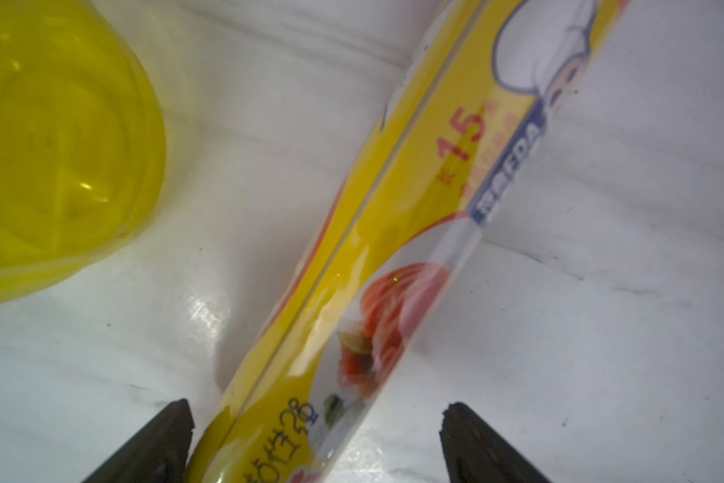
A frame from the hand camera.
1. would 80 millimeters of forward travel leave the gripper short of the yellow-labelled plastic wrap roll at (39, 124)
No.
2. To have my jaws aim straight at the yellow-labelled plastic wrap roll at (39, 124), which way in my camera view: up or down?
Up.
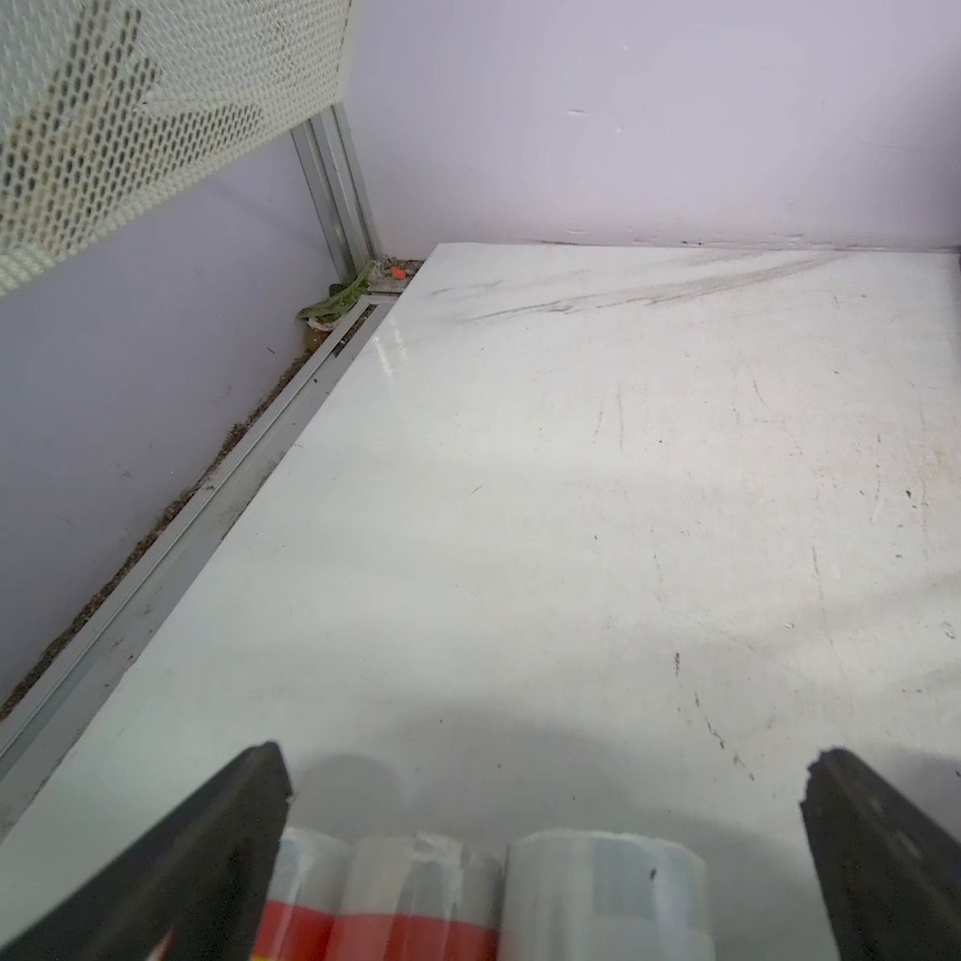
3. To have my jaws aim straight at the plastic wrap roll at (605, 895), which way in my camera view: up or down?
Down.
